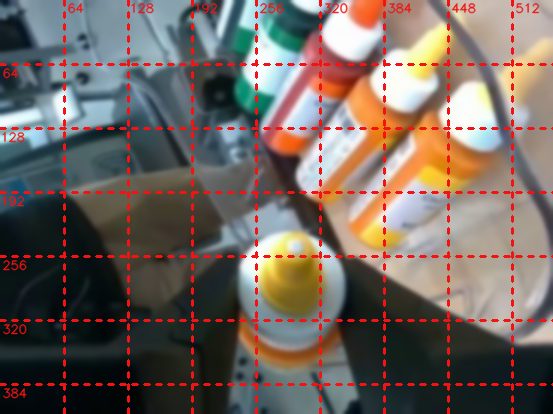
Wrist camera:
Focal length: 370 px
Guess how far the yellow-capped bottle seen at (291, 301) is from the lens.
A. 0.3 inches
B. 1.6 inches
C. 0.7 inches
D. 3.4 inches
D. 3.4 inches
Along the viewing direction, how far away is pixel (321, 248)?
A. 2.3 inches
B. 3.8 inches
B. 3.8 inches
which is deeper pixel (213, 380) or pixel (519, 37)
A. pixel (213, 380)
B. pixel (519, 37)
B. pixel (519, 37)
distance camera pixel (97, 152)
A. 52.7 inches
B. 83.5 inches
A. 52.7 inches
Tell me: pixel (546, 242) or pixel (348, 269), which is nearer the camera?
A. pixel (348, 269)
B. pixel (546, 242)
A. pixel (348, 269)
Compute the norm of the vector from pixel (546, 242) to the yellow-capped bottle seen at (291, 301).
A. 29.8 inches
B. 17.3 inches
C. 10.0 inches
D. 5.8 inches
D. 5.8 inches
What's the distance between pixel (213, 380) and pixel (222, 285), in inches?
0.8 inches
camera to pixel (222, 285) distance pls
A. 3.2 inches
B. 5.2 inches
A. 3.2 inches
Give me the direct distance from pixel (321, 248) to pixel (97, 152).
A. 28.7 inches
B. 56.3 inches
B. 56.3 inches
